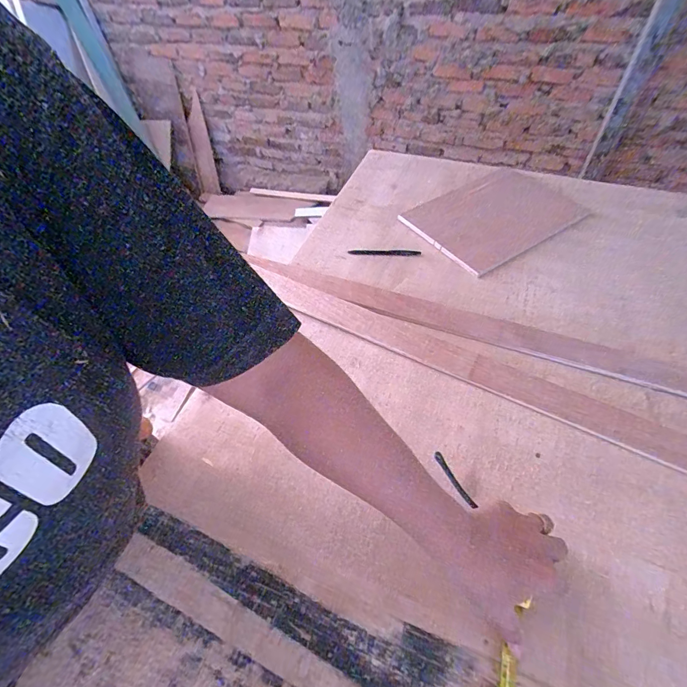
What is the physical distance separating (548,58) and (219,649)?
6.276 ft

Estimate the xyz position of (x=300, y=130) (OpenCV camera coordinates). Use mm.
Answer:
(-209, -1052, 1893)

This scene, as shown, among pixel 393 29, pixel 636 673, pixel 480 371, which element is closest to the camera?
pixel 636 673

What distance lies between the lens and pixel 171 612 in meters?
0.436

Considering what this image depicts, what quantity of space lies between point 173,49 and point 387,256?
172.2 cm

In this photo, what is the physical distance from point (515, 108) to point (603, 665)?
5.979 feet

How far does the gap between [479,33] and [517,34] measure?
157 millimetres

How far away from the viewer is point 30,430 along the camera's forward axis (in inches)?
8.19

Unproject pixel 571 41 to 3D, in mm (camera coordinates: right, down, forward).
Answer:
(820, -1087, 1362)

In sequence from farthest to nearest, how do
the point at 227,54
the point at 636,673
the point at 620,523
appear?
the point at 227,54, the point at 620,523, the point at 636,673

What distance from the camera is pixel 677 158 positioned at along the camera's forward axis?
4.907 feet

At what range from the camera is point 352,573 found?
451 mm

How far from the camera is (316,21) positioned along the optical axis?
4.986 ft

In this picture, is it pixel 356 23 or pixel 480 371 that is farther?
pixel 356 23

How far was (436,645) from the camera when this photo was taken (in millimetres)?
408

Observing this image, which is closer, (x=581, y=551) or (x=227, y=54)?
(x=581, y=551)

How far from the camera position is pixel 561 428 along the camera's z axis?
54.2cm

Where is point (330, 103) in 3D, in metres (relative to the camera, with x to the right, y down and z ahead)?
(-0.059, -1.093, 1.739)

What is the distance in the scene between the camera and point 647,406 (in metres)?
0.548

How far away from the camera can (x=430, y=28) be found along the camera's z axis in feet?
4.652

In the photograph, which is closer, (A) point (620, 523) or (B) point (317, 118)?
(A) point (620, 523)

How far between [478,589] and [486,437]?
0.616 feet

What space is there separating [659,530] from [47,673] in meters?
0.687
